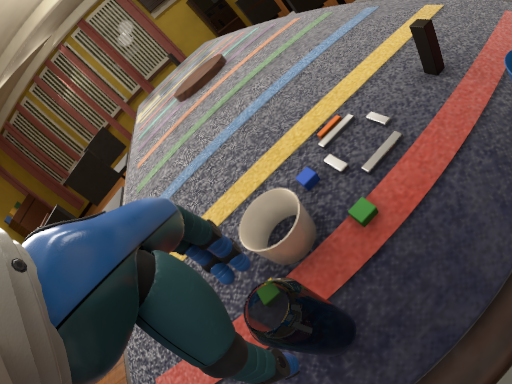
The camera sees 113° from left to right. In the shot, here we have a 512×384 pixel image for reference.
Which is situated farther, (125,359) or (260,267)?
(125,359)

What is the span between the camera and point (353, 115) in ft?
1.503

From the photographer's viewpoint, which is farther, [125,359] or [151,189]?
[151,189]

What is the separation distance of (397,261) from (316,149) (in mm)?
271

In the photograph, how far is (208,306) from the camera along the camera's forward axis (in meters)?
0.082

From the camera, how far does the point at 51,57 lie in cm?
357.2

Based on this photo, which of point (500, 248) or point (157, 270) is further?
point (500, 248)

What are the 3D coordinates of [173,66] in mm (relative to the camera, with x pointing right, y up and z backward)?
(-1706, 2595, -4775)

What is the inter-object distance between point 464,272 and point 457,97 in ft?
0.971

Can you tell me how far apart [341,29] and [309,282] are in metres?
0.844

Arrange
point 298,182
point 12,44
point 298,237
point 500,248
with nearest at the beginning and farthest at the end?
point 500,248
point 298,237
point 298,182
point 12,44

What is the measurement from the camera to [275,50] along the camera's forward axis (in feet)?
3.345

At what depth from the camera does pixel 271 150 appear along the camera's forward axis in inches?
22.23

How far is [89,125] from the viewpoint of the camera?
4.377 meters

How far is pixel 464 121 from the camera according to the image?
29.9 cm

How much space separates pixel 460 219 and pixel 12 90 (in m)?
6.008

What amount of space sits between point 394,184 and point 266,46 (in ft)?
3.578

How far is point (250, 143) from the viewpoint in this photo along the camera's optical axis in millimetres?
648

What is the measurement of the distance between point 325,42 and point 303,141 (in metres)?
0.492

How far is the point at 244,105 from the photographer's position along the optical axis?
82.6cm

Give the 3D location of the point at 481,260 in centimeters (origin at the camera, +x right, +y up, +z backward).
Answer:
(24.8, -7.5, -20.3)

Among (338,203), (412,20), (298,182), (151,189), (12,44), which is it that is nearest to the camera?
(338,203)

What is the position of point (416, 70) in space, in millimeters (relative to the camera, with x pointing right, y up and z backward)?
(334, 253, -429)
